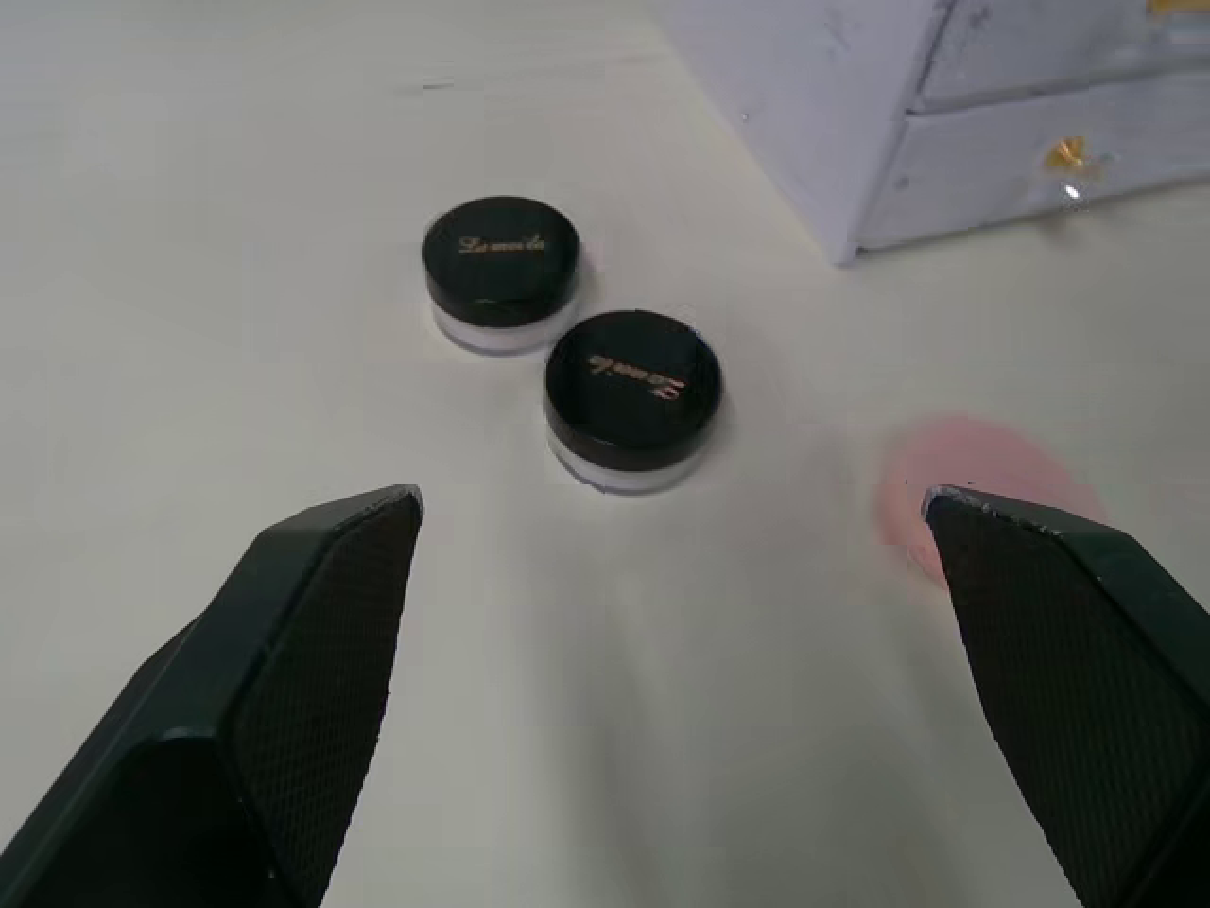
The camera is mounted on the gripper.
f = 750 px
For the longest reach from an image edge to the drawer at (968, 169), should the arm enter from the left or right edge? left
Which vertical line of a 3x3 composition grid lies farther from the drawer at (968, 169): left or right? left
